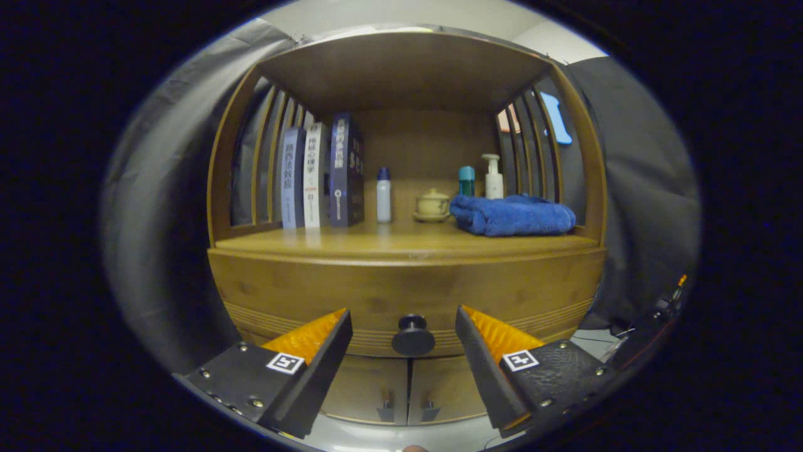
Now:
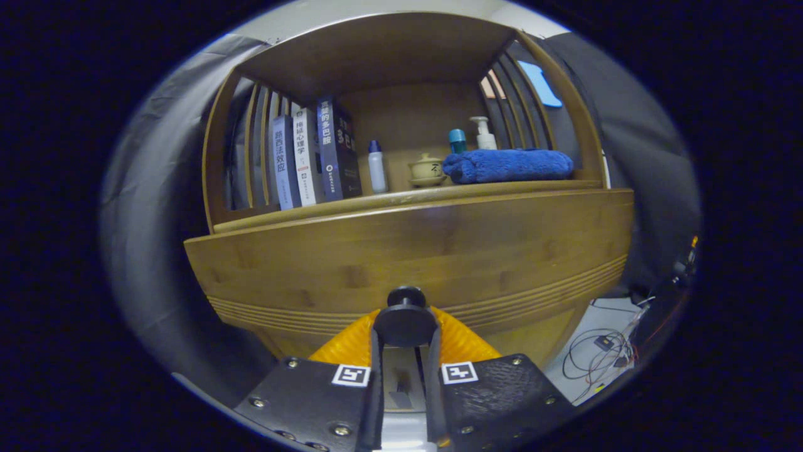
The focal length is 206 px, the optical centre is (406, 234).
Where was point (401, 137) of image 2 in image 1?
[410, 166]
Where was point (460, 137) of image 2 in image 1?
[470, 175]
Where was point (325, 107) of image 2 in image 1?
[341, 125]
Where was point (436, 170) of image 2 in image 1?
[442, 208]
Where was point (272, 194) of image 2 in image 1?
[276, 209]
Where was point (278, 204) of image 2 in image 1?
[280, 222]
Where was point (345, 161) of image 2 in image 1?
[353, 187]
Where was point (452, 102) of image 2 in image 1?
[467, 134]
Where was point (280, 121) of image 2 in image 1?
[292, 133]
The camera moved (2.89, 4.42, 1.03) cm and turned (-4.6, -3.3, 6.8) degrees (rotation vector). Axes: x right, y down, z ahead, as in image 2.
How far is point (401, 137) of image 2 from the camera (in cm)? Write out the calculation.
In image 1: (410, 166)
Lens distortion: too large to triangulate
Depth: about 50.7 cm
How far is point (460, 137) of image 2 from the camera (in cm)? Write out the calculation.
In image 1: (470, 175)
Lens distortion: too large to triangulate
Depth: about 40.8 cm
